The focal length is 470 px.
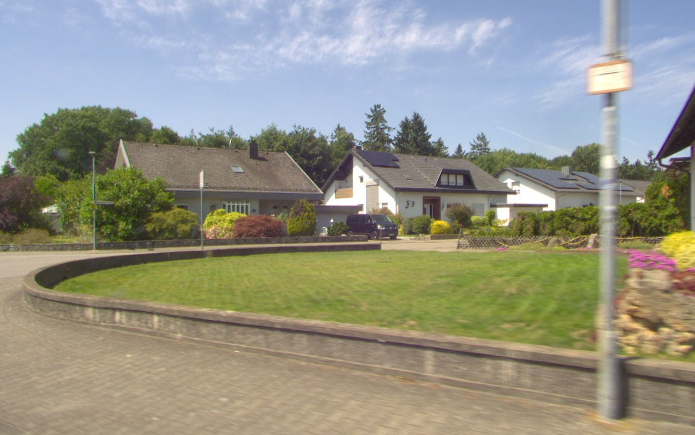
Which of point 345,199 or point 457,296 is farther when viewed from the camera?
point 345,199

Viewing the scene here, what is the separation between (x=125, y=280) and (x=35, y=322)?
16.2 feet

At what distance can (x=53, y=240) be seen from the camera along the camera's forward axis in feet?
91.1

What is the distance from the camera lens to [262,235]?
3009cm

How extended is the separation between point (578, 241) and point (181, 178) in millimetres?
25873

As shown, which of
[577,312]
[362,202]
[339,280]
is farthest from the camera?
[362,202]

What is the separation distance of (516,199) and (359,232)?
29.3 m

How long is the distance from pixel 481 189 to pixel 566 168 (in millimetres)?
21621

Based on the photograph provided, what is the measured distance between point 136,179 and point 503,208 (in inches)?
1375

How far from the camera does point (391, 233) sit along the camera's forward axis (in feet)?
114

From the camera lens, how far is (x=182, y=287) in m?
10.3

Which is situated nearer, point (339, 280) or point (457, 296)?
point (457, 296)

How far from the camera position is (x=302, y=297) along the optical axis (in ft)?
28.0

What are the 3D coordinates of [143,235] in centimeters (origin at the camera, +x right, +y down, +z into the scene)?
(-1211, 104, 2811)

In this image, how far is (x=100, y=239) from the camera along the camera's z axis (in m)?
28.2

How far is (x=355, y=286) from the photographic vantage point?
30.6ft

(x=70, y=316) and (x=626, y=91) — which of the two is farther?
(x=70, y=316)

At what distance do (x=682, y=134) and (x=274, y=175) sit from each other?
30.0m

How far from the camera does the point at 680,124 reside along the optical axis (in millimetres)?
10939

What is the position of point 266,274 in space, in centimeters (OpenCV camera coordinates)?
(-203, 139, 1187)

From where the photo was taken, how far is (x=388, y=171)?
151ft

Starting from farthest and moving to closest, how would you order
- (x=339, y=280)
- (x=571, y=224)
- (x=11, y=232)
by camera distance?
(x=11, y=232)
(x=571, y=224)
(x=339, y=280)

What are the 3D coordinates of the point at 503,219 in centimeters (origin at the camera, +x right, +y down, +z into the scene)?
(1617, 19, 4865)
